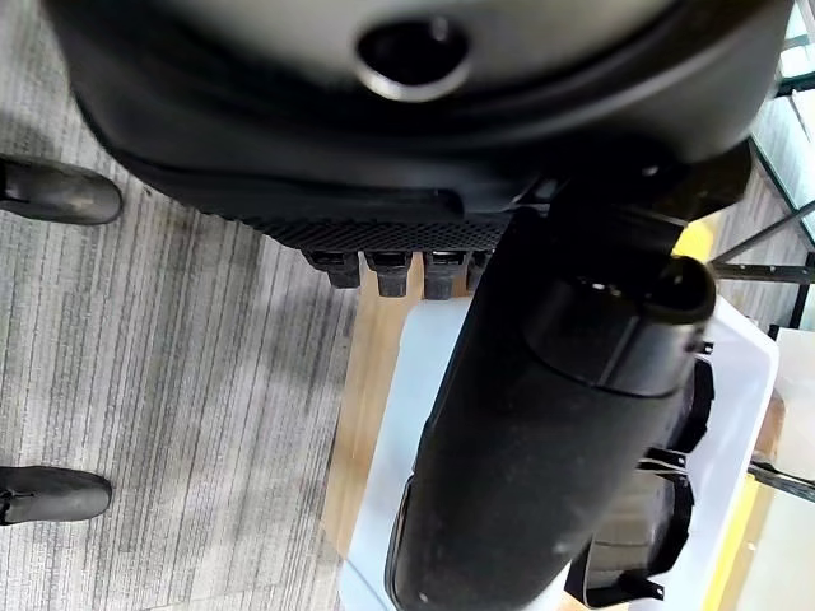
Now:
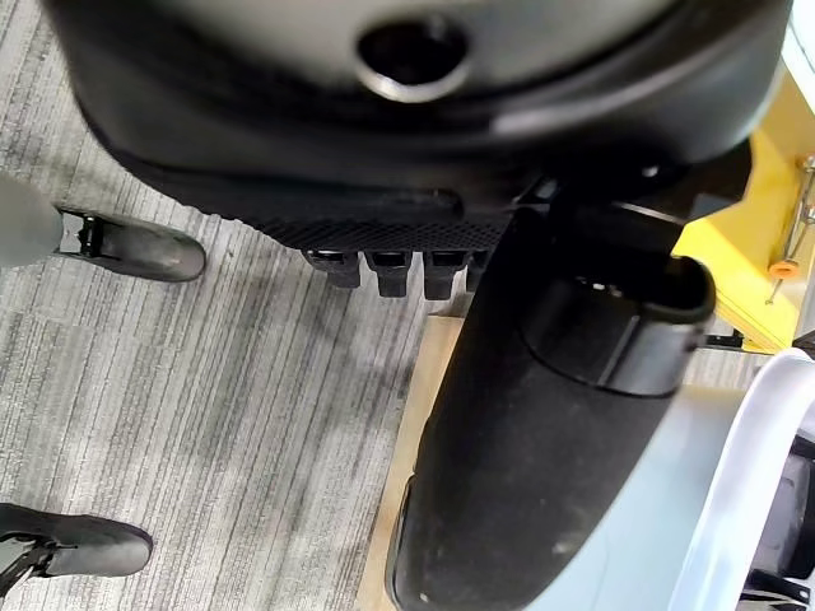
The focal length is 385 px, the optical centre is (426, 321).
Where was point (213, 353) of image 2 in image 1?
[144, 298]
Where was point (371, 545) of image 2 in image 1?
[330, 473]
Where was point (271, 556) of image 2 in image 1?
[234, 491]
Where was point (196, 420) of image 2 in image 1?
[137, 367]
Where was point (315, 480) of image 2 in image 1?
[268, 418]
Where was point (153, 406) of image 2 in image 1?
[89, 355]
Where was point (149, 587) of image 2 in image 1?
[114, 528]
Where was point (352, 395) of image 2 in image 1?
[297, 335]
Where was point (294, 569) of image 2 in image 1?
[258, 500]
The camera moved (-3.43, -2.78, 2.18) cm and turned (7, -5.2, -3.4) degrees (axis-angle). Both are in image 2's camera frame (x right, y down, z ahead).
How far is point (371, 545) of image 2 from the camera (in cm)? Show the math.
In image 1: (330, 473)
Lens distortion: small
With the camera's turn undone = (330, 473) rotated by (-7, 5.2, 3.4) degrees = (352, 521)
Shift in y = 521 − 545 = -24 px
Pixels from centre = 521 − 321 = 200 px
Depth = (focal length × move down − pixels from centre × move ahead) / shift = (385 × (-2.78) − 200 × 2.18) / (-24) = (-1070.3 − 436) / (-24) = -1506.3 / (-24) = 62.8 cm
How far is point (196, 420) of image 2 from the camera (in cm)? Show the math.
In image 1: (137, 367)
Lens distortion: small
With the camera's turn undone = (137, 367) rotated by (-7, 5.2, 3.4) degrees = (180, 396)
Shift in y = 396 − 420 = -24 px
Pixels from centre = 396 − 321 = 75 px
Depth = (focal length × move down − pixels from centre × move ahead) / shift = (385 × (-2.78) − 75 × 2.18) / (-24) = (-1070.3 − 163.5) / (-24) = -1233.8 / (-24) = 51.4 cm
